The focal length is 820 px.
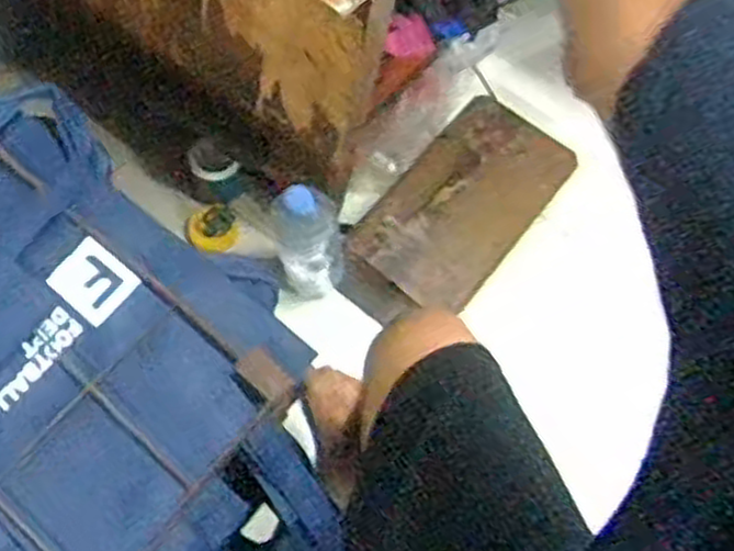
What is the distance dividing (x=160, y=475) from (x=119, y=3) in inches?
27.85

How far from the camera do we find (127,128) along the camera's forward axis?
120.7 cm

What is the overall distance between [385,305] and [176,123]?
40.1 cm

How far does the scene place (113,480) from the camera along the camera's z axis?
1.945 ft

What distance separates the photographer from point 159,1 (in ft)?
3.301

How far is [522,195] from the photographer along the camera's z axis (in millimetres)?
1309

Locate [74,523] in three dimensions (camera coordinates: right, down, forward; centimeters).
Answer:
(-21.2, 18.0, 58.1)

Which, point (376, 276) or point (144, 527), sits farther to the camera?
point (376, 276)

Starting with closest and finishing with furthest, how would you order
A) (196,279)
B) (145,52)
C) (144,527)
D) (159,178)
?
1. (144,527)
2. (196,279)
3. (145,52)
4. (159,178)

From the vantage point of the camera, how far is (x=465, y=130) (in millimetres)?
1276

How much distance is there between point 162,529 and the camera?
587 millimetres

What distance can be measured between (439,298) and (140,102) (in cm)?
51.4

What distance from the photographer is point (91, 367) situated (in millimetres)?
615

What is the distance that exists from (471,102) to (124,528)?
88.5 cm

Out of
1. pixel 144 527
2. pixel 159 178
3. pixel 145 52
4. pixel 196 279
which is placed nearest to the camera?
pixel 144 527

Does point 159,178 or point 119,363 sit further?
point 159,178

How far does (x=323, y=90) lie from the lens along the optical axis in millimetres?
936

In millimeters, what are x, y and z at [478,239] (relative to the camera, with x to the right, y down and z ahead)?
(157, -54, 1249)

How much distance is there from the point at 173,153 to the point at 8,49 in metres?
0.294

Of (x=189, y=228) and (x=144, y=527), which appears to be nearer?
(x=144, y=527)

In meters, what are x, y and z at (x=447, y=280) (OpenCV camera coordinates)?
(0.107, 0.005, 1.197)

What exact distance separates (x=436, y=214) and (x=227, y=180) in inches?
12.03

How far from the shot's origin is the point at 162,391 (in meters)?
0.625
